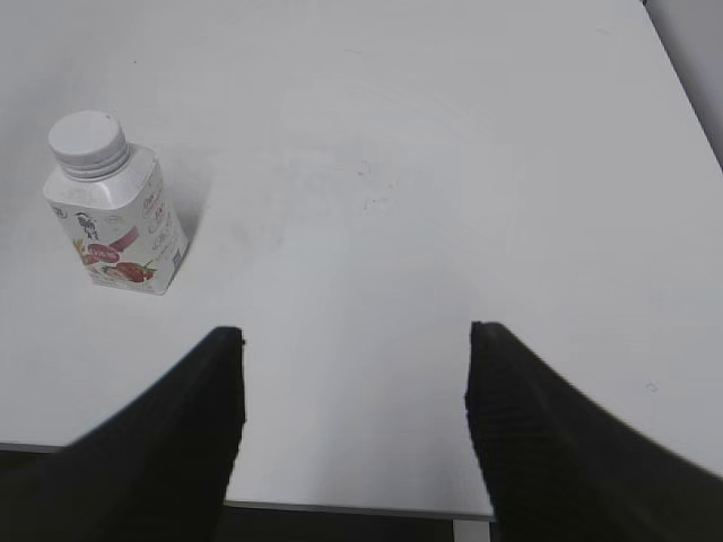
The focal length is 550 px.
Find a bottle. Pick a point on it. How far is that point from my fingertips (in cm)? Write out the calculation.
Where the fingertips would meet: at (358, 366), depth ~ 12.1 cm
Bottle: at (116, 229), depth ~ 32.5 cm
Forward = object depth - fingertip depth = 32.5 - 12.1 = 20.4 cm
Right of the fingertips ~ -14.3 cm
Down from the fingertips ~ -3.7 cm
Straight-line distance = sqrt(forward**2 + right**2 + down**2) = sqrt(20.4**2 + (-14.3)**2 + (-3.7)**2) = 25.2 cm
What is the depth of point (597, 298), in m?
0.403
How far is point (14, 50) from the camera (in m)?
0.532
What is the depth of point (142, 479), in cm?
6.8
